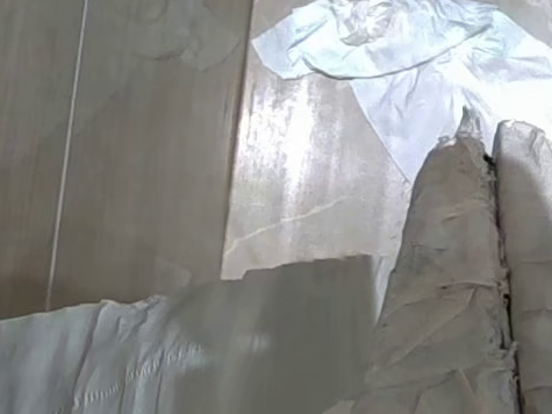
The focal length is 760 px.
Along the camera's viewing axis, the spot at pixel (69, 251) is 41.2 cm out.
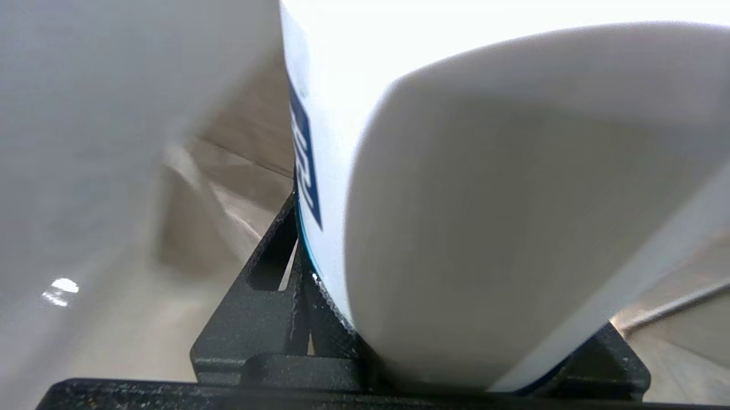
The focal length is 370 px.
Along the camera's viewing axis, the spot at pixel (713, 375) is 40.8 cm out.
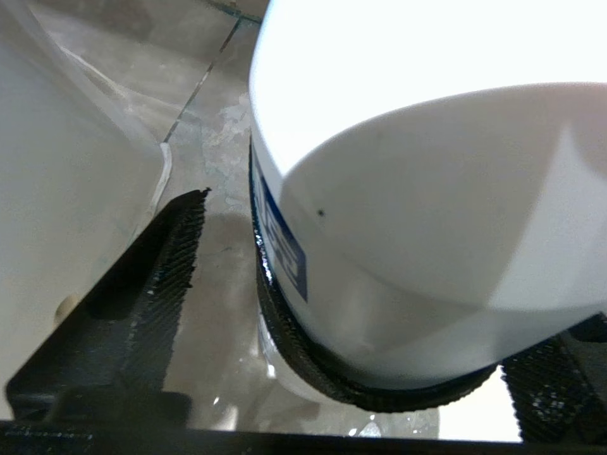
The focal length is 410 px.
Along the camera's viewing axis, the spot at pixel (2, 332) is 21.1 cm out.
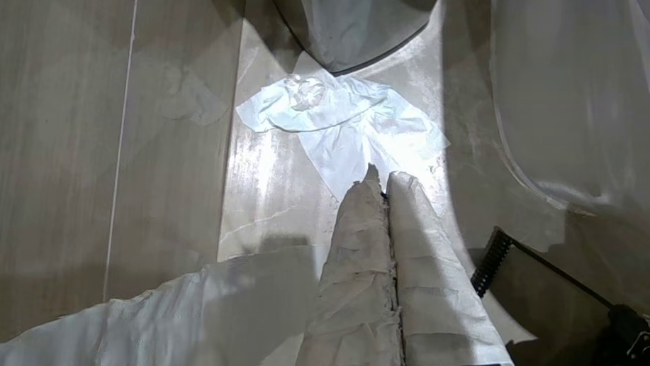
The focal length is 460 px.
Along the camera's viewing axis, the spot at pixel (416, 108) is 59.1 cm out.
